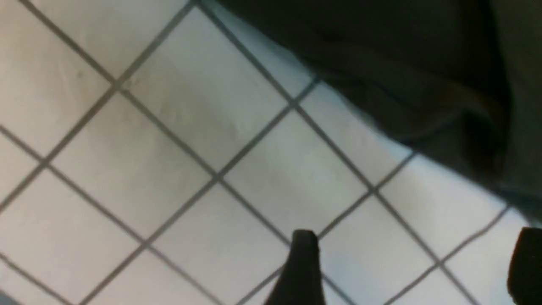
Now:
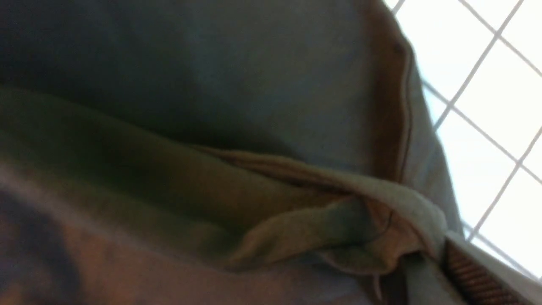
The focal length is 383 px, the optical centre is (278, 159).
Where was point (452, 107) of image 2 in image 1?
out of view
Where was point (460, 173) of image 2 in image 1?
out of view
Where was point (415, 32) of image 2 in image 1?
out of view
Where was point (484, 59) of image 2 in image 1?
out of view
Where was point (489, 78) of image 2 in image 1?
out of view
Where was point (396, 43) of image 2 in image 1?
out of view
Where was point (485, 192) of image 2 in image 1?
out of view
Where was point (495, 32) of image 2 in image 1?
out of view
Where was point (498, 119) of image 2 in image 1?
out of view
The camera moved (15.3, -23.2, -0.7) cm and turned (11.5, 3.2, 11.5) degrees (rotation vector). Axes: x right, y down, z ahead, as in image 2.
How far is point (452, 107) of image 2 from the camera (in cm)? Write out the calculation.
In image 1: out of view, so can't triangulate
Depth ≈ 17.8 cm
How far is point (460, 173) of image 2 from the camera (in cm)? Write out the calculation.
In image 1: out of view, so can't triangulate
Depth ≈ 18.1 cm
